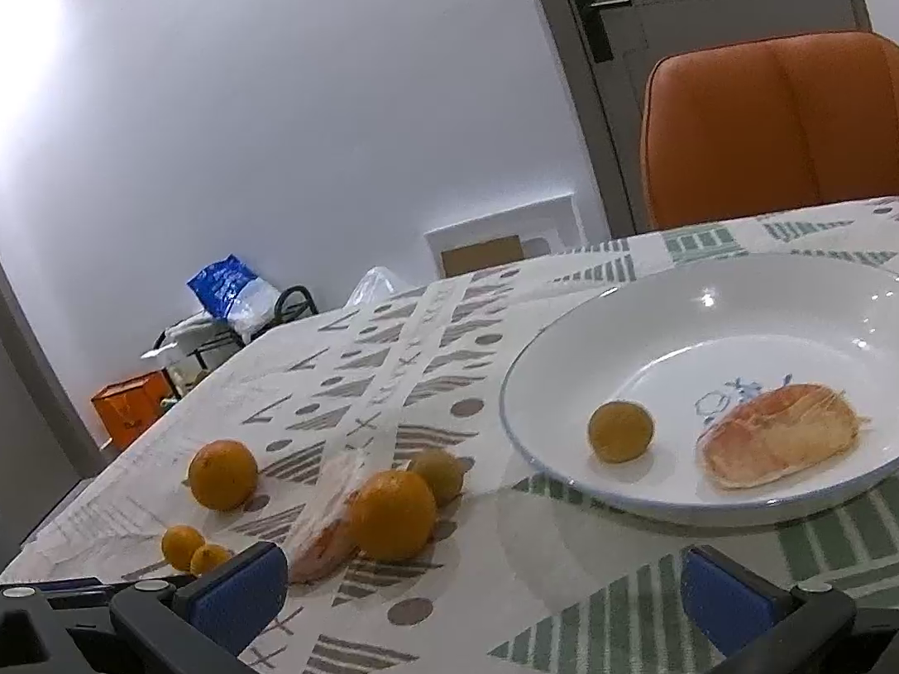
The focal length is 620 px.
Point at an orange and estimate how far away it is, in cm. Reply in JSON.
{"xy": [391, 513], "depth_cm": 24.9}
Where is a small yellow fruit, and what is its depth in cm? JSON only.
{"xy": [621, 431], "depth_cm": 25.5}
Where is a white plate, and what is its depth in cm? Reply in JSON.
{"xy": [690, 341], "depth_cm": 32.3}
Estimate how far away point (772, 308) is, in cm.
30.5
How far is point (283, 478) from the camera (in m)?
0.359
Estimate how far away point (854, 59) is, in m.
0.620
